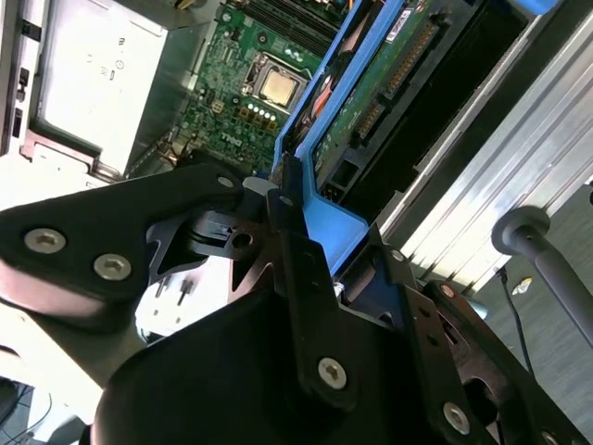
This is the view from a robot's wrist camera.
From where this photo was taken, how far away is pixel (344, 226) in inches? Roughly 5.1 in
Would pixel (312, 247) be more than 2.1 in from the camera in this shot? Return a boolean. True
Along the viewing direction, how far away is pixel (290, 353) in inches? Roughly 2.6 in
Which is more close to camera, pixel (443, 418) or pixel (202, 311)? Pixel (443, 418)
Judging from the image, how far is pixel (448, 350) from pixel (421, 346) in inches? Roughly 0.4 in
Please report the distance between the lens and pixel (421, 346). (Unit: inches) Roughly 3.2 in
